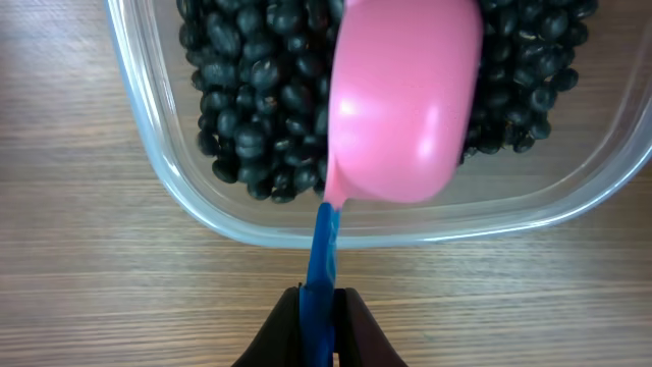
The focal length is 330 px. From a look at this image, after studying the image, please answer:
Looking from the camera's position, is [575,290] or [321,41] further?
[575,290]

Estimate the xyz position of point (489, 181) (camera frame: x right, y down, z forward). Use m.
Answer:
(0.096, -0.001, 0.190)

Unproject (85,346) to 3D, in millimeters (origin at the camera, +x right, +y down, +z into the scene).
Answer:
(-172, 118, 237)

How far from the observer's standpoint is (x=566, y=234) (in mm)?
206

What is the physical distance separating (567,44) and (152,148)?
14.4cm

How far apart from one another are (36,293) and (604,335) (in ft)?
1.322

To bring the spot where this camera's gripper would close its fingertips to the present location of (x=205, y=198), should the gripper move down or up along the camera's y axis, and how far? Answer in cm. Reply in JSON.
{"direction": "up", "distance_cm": 3.0}

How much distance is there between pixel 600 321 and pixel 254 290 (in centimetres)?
25.1

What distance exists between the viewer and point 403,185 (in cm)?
11.0

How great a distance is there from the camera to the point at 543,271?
0.715 feet

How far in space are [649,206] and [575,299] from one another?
7.7 centimetres

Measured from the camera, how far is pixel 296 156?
4.54 inches

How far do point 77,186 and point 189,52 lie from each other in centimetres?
13.1

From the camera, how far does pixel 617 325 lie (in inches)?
9.46

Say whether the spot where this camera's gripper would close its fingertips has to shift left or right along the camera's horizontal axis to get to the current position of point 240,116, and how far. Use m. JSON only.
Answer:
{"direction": "left", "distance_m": 0.028}

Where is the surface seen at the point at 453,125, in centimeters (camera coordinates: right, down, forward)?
(4.2, -1.8, 10.5)

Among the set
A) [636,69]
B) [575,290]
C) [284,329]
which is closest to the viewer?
[284,329]

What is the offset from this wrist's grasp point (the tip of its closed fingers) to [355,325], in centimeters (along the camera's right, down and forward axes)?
(0.7, -0.5, -2.5)

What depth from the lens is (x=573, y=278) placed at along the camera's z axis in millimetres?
221

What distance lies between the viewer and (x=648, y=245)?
0.211 m

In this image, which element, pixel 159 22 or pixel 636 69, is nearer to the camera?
pixel 159 22

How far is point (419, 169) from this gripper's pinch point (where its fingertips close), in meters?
0.052

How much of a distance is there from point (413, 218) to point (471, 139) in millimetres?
72

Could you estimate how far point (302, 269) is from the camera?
213mm

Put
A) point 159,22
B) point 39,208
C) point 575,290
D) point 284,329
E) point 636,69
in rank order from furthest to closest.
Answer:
point 575,290
point 39,208
point 636,69
point 159,22
point 284,329

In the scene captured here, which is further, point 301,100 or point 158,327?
point 158,327

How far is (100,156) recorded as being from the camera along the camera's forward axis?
0.583ft
